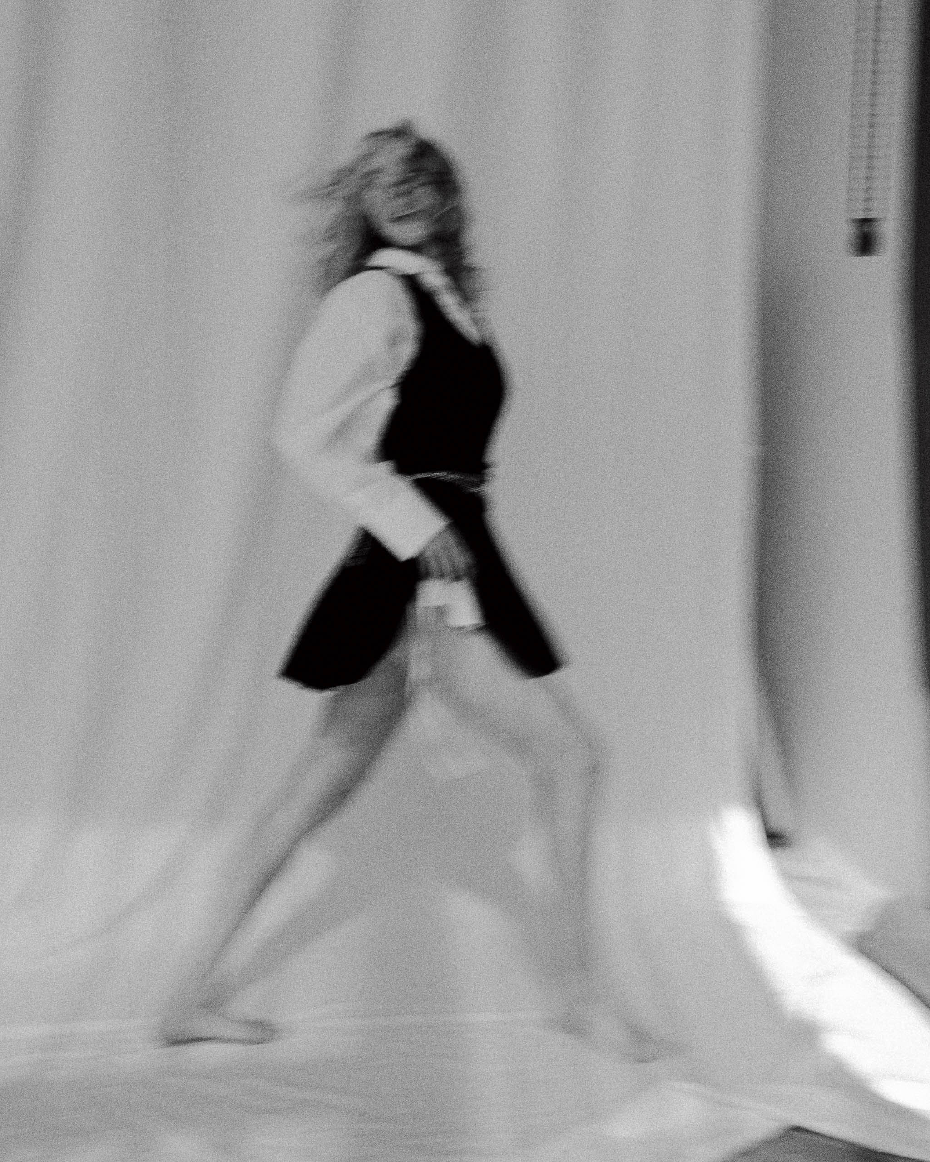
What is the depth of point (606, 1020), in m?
1.824
